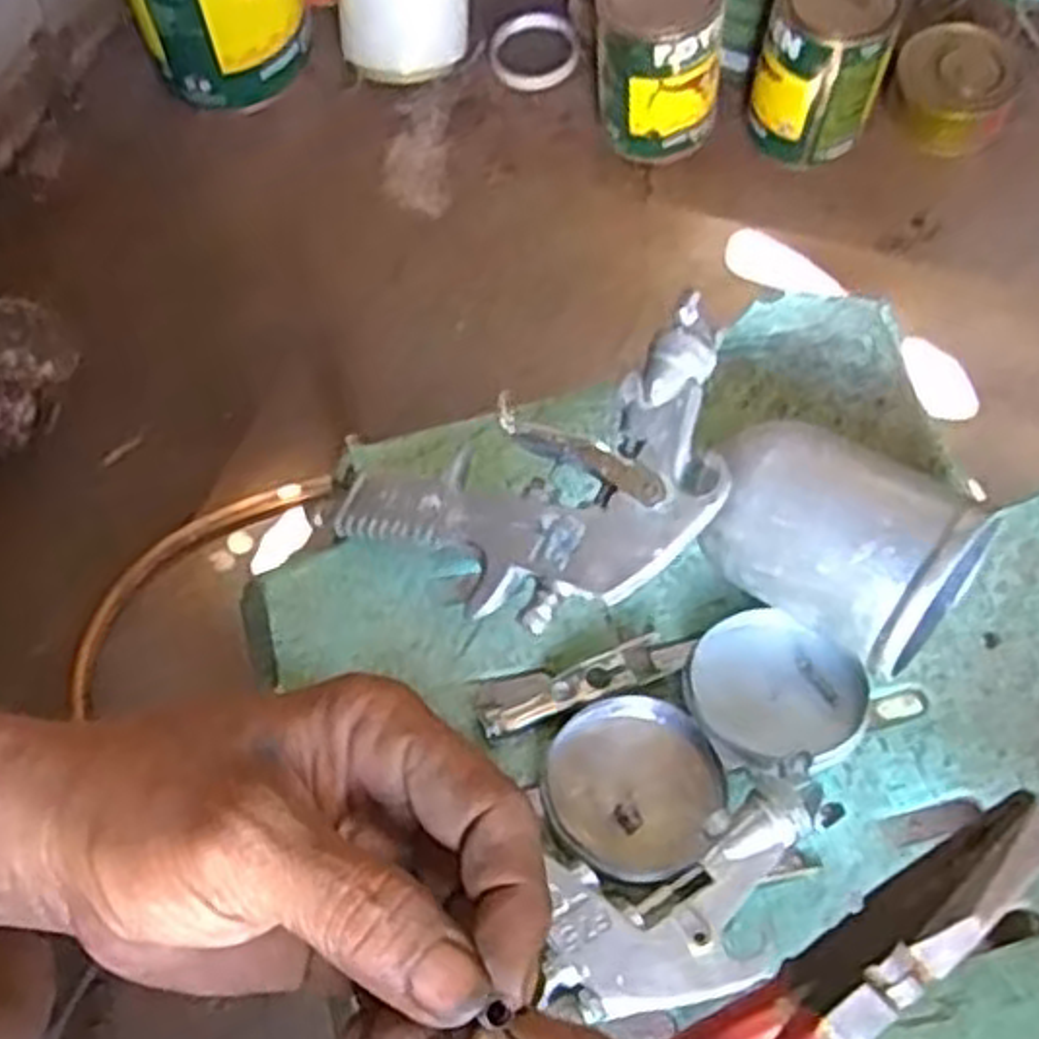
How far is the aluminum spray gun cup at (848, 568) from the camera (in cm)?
49.3
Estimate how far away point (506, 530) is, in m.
0.476
